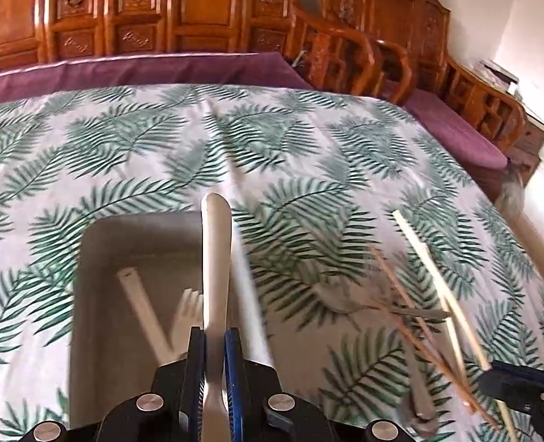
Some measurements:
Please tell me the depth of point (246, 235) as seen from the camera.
33.0 cm
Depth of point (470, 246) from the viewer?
42.2 cm
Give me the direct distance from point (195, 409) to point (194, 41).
124.6 cm
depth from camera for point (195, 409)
7.2 cm
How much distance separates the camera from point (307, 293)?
29.8 cm
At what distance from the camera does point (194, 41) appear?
106.9 cm
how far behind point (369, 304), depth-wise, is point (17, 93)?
39.8 cm
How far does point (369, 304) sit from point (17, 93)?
101.4 cm
